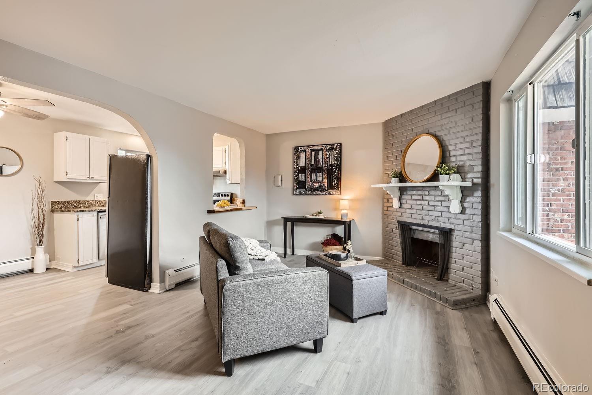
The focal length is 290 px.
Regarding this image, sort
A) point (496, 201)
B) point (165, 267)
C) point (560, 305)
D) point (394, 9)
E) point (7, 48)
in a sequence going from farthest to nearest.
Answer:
point (165, 267), point (496, 201), point (7, 48), point (394, 9), point (560, 305)

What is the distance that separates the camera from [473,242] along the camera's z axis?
10.8 feet

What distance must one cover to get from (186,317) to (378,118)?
13.1ft

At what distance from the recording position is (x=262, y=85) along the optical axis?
3275mm

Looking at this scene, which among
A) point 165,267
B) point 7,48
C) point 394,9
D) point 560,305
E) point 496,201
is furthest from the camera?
point 165,267

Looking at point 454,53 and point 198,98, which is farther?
point 198,98

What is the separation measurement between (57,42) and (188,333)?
264 cm

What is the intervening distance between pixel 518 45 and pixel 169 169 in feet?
12.4

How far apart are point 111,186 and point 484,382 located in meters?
4.46

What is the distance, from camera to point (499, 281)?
9.11 feet

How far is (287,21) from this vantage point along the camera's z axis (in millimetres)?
2041

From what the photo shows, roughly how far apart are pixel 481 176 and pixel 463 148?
434 millimetres

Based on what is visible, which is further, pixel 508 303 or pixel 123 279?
pixel 123 279

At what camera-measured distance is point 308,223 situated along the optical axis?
5.57 meters

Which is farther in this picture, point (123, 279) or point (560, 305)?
point (123, 279)

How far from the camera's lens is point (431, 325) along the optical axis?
2.63 metres

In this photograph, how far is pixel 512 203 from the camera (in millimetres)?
2695

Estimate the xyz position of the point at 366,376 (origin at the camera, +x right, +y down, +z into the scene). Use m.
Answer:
(0.47, 1.19, 1.90)

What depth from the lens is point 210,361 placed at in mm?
2096

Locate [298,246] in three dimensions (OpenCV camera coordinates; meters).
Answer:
(0.06, 0.97, 5.67)

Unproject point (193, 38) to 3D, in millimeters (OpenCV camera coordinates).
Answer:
(-815, -1255, 2268)

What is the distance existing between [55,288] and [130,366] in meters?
2.59

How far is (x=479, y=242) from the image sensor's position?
323 centimetres
